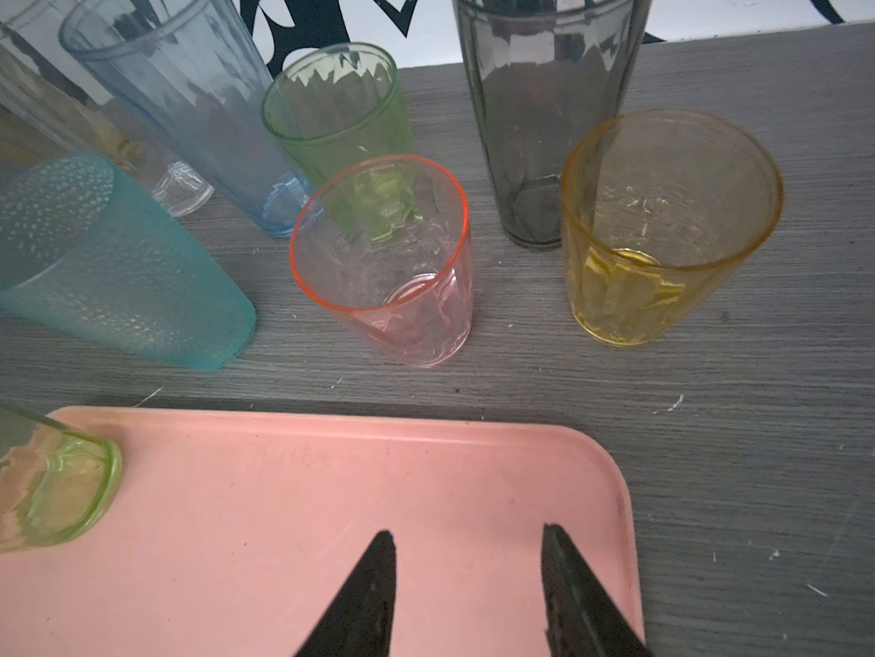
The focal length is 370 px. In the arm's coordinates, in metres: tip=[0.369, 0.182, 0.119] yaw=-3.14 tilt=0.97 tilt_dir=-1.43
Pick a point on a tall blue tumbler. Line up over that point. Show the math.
Tall blue tumbler: pixel (170, 53)
Spot straight below the gripper: (508, 541)
Gap right in the image ~ -0.141 m
Gap up in the image ~ 0.198 m
Image right, in the arm's axes = (cos(yaw), sin(yaw)) = (cos(-3.14), sin(-3.14)) = (-1.000, -0.002)
Image up, in the arm's axes = (-sin(yaw), cos(yaw)) = (0.002, -1.000)
Move = gap right * image right + gap up * image up = -0.141 * (-1.000, -0.002) + 0.198 * (0.002, -1.000) = (0.141, -0.198) m
New position = tip + move = (0.369, 0.182) + (0.141, -0.198) = (0.510, -0.016) m
Length of the move = sqrt(0.141**2 + (-0.198)**2) = 0.243 m
Lined up before moving (within 0.02 m)? 0.243 >= 0.02, so no
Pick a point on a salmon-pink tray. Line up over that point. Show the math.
Salmon-pink tray: pixel (254, 502)
Spot straight below the gripper: (508, 541)
Gap right in the image ~ -0.144 m
Gap up in the image ~ 0.018 m
Image right, in the arm's axes = (cos(yaw), sin(yaw)) = (cos(-3.14), sin(-3.14)) = (-1.000, -0.002)
Image up, in the arm's axes = (-sin(yaw), cos(yaw)) = (0.002, -1.000)
Move = gap right * image right + gap up * image up = -0.144 * (-1.000, -0.002) + 0.018 * (0.002, -1.000) = (0.144, -0.018) m
New position = tip + move = (0.369, 0.182) + (0.144, -0.018) = (0.513, 0.164) m
Length of the move = sqrt(0.144**2 + (-0.018)**2) = 0.145 m
Lined up before moving (within 0.02 m)? 0.145 >= 0.02, so no
